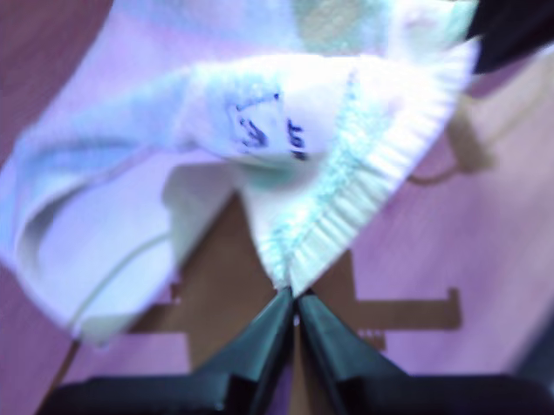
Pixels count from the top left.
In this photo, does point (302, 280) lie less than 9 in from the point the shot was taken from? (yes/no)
yes
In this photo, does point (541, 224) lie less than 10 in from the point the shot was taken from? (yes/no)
yes
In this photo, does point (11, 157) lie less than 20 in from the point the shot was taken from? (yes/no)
yes
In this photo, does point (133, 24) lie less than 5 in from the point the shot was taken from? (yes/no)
no
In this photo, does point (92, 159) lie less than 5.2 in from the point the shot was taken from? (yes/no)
no
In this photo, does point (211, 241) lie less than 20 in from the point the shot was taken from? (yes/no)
yes
